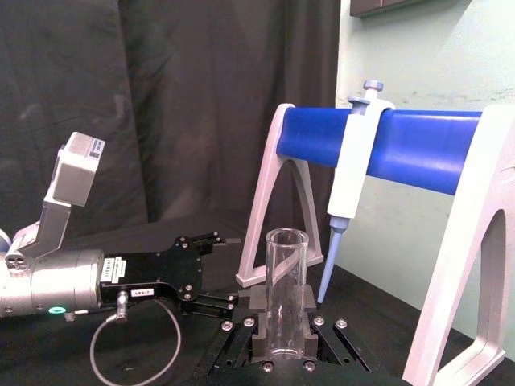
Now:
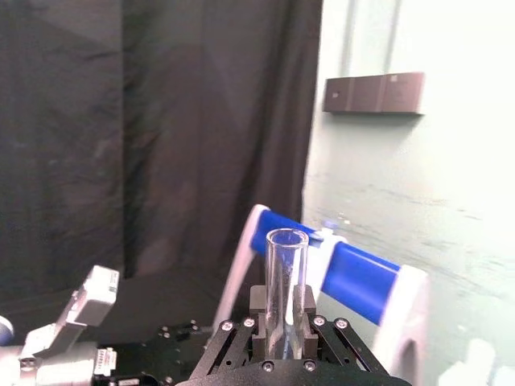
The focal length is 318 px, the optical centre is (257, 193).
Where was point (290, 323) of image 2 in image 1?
moved
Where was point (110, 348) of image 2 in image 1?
[119, 257]
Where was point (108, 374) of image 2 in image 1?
[116, 281]
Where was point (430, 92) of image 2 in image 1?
out of view
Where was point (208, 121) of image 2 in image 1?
[220, 40]
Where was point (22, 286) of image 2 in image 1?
hidden
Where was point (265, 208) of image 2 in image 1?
[289, 106]
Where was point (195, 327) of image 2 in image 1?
[218, 239]
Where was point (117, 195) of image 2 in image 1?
[129, 130]
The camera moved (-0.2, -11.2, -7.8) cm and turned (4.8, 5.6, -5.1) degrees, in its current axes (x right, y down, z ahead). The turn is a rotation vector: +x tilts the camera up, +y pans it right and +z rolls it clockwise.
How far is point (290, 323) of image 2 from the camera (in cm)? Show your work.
Same point in image 1: it moved, so can't triangulate
Estimated depth ≈ 13.5 cm
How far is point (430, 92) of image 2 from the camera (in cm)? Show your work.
Same point in image 1: out of view, so can't triangulate
Estimated depth ≈ 68.4 cm
